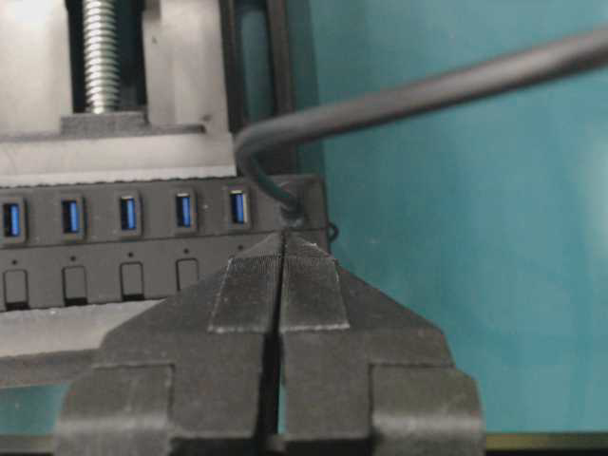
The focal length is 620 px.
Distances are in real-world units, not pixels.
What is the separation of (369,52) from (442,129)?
2.07 inches

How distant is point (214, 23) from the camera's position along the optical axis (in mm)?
269

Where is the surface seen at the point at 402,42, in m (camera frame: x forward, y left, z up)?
(0.308, -0.051, 0.096)

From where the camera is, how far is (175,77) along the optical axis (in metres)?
0.264

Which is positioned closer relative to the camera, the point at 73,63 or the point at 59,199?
the point at 59,199

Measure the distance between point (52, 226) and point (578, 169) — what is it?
0.818 ft

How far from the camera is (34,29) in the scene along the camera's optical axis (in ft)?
0.851

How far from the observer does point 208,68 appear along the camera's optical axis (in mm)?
267

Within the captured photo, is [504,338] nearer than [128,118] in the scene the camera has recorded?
No

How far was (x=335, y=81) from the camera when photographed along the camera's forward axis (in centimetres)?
30.2

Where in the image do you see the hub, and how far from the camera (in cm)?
(123, 251), 23.0 cm

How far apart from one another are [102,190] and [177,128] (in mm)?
38

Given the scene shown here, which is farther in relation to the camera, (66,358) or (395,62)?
(395,62)

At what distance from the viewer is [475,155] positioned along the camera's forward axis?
307 millimetres

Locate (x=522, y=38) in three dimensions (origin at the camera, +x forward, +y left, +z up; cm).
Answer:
(31.5, -11.3, 10.1)

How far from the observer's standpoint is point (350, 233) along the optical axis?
29.7 centimetres

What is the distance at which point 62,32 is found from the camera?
0.260 m

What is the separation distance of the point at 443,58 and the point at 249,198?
139 millimetres
